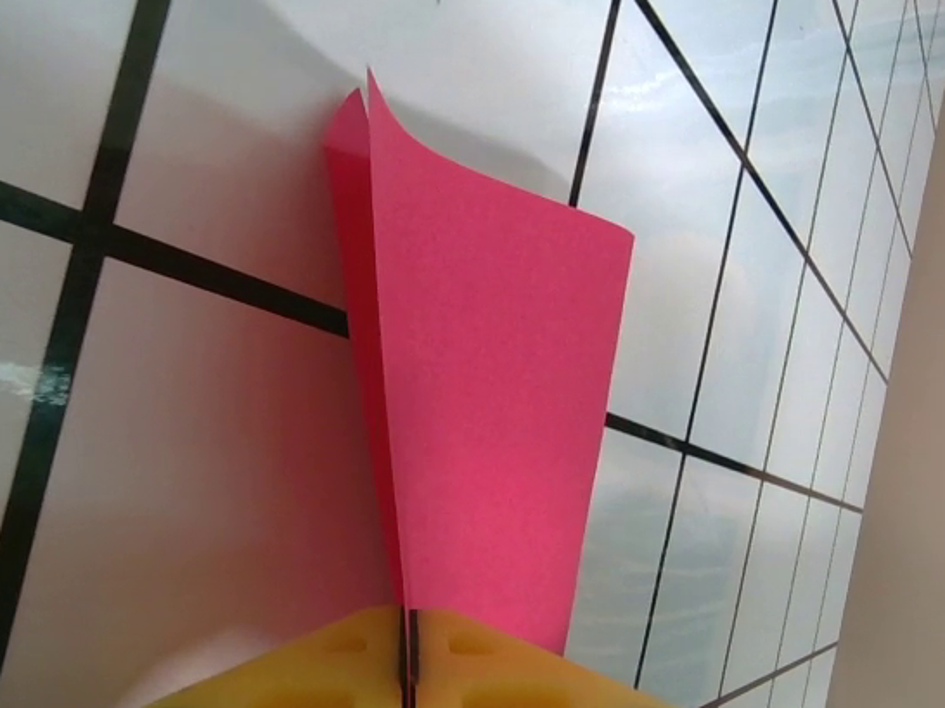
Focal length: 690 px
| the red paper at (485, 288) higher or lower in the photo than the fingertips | higher |
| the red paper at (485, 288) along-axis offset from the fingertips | 1.9 in |
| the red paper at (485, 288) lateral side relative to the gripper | right |
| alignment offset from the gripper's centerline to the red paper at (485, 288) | right 0.5 in and up 1.4 in |
